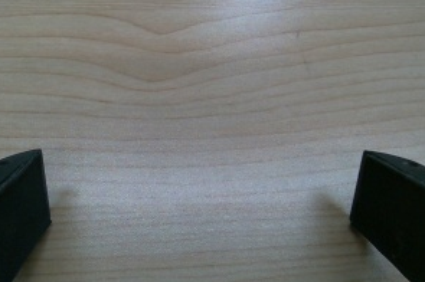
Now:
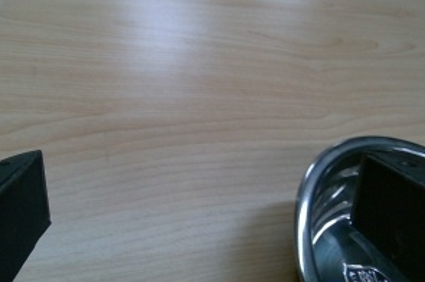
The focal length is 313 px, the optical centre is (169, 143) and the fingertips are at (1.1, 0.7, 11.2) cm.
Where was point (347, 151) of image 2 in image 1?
out of view
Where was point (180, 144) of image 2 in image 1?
[411, 50]
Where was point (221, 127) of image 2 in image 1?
out of view
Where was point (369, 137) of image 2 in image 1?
out of view
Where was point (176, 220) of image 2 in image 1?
out of view
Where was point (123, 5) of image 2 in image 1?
out of view
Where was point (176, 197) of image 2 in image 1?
[420, 124]
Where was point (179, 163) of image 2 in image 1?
[414, 76]
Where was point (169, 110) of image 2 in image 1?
[383, 4]
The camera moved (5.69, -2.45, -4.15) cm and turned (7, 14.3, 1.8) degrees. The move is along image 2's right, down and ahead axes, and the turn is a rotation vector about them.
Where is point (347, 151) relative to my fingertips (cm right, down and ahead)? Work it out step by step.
Same point in image 1: out of view, so can't triangulate
Depth by eye ≈ 15.8 cm
Right of the camera = (x - centre x) * depth / focal length = (347 - 169) * 15.8 / 313 = 9.0 cm
Down from the camera = (y - centre y) * depth / focal length = (151 - 143) * 15.8 / 313 = 0.4 cm
From the fingertips = (right, down, depth) - fingertips = (9.0, 0.4, 15.8) - (1.1, 0.7, 11.2) = (7.9, -0.3, 4.6) cm
Between the fingers? no
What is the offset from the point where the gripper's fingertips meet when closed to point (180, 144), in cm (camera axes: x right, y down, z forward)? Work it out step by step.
Same point in image 1: (411, 50)
Lens distortion: small
With the camera's turn undone = (411, 50) rotated by (-7, -14.3, -1.8) degrees = (298, 95)
Disparity in x = 298 - 180 = 118 px
Pixels from centre = 298 - 169 = 129 px
Depth = (focal length * move right - pixels from centre * move ahead) / disparity = (313 * 5.69 - 129 * (-4.15)) / 118 = (1780.97 - (-535.35)) / 118 = 2316.32 / 118 = 19.6 cm
Right of the camera = (x - centre x) * depth / focal length = (180 - 169) * 19.6 / 313 = 0.7 cm
Down from the camera = (y - centre y) * depth / focal length = (144 - 143) * 19.6 / 313 = 0.1 cm
From the fingertips = (right, down, depth) - fingertips = (0.7, 0.1, 19.6) - (1.1, 0.7, 11.2) = (-0.4, -0.6, 8.4) cm
Between the fingers? no
